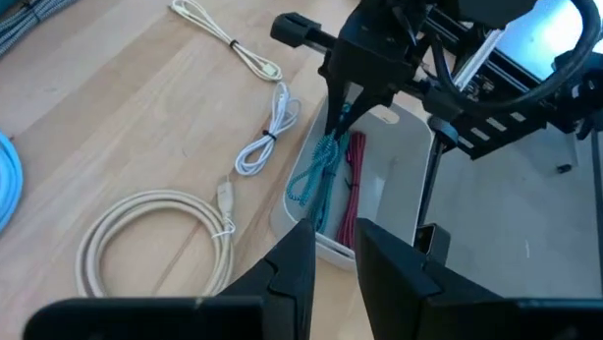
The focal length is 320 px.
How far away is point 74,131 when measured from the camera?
322 mm

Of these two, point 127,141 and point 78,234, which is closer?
point 78,234

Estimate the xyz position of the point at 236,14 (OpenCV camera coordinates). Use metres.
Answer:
(-0.095, -0.225, 0.461)

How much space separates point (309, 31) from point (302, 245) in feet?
0.82

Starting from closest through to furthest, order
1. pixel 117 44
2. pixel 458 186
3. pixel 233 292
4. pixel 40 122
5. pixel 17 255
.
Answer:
1. pixel 233 292
2. pixel 17 255
3. pixel 40 122
4. pixel 117 44
5. pixel 458 186

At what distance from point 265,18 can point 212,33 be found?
91mm

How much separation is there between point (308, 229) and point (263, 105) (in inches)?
13.30

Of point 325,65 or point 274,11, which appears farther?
point 274,11

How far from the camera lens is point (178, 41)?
407 millimetres

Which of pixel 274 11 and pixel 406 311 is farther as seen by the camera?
pixel 274 11

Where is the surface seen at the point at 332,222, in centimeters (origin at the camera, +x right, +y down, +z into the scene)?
(3.6, 6.1, 36.9)

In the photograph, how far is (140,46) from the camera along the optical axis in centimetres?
38.6

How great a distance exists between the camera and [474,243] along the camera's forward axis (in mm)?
1536

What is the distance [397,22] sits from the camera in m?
0.25

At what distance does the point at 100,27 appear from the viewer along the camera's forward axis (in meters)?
0.38

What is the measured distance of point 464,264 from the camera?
1.46m

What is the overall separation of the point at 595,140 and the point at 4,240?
317.7 centimetres

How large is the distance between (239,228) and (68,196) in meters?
0.16

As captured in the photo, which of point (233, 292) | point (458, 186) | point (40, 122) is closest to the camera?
point (233, 292)

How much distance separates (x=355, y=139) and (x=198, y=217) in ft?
0.72

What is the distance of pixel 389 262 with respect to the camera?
0.07 meters

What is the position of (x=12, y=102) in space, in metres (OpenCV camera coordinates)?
(-0.285, -0.066, 0.312)

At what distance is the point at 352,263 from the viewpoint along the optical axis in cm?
32.4
